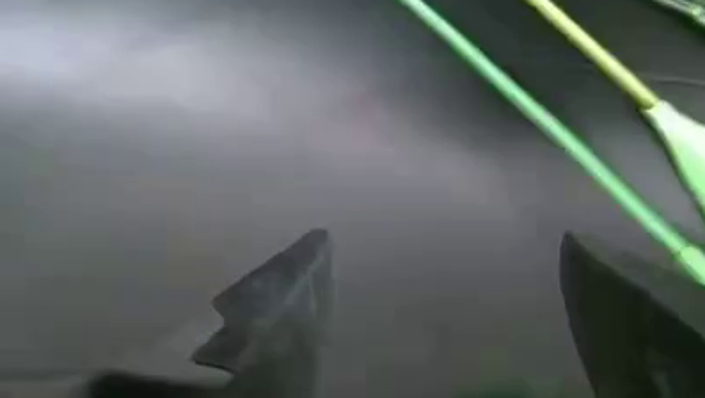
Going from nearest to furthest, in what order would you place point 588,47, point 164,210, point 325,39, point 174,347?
1. point 174,347
2. point 588,47
3. point 325,39
4. point 164,210

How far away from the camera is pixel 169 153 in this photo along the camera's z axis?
9.67 inches

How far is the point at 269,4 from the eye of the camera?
217 mm

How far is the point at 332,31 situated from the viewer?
21.4 centimetres

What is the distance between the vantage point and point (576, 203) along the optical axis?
0.209m

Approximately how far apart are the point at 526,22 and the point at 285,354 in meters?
0.162

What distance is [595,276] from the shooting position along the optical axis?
8.8cm

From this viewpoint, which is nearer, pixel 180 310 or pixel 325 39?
pixel 325 39

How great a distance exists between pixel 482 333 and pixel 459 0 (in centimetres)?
13.0

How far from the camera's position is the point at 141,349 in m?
0.278

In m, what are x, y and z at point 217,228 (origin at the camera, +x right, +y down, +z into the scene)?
(-0.056, 0.012, 0.250)

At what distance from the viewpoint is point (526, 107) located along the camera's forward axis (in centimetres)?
20.3

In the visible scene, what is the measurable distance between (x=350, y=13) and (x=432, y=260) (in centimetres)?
10.0

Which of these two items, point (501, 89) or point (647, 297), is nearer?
point (647, 297)

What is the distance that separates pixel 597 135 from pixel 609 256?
0.412 feet

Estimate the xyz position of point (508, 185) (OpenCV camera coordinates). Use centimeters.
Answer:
(5.9, -0.5, 21.3)

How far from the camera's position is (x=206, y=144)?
24.0cm

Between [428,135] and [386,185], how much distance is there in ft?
0.086

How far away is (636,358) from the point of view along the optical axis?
7.8cm

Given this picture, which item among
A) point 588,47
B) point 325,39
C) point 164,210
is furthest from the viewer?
point 164,210

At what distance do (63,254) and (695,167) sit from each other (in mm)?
264

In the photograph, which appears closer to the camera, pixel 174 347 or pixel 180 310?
pixel 174 347

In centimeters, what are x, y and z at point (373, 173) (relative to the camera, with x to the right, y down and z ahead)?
(0.9, -1.0, 22.5)
